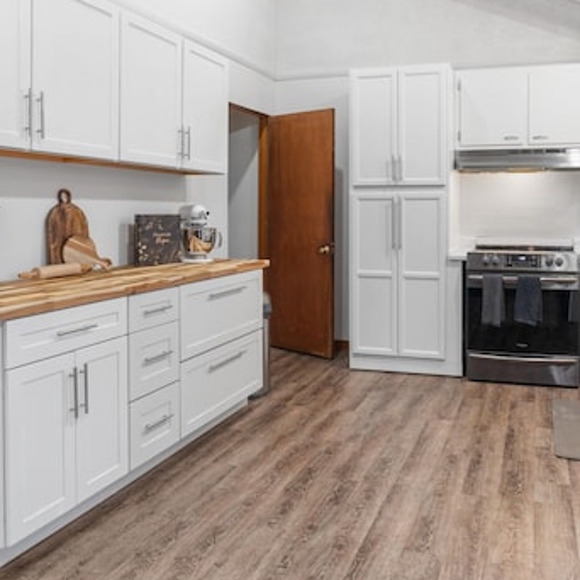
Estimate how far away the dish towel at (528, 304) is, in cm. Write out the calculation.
Edges: (528, 276), (528, 325)
Physical size ≈ 35.2 cm
Apparent size = 325 − 276 = 49 px
Focal length ≈ 610 px
Depth = focal length × physical size / apparent size = 610 × 35.2 / 49 = 438.2 cm
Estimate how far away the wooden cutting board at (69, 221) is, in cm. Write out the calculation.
Edges: (58, 189), (63, 263)
Physical size ≈ 37.0 cm
Apparent size = √((63 − 58)² + (263 − 189)²) = 74 px
Depth = focal length × physical size / apparent size = 610 × 37.0 / 74 = 305.0 cm
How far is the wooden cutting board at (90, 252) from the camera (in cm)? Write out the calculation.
Edges: (62, 250), (111, 260)
Physical size ≈ 25.9 cm
Apparent size = √((111 − 62)² + (260 − 250)²) = 50 px
Depth = focal length × physical size / apparent size = 610 × 25.9 / 50 = 316.0 cm
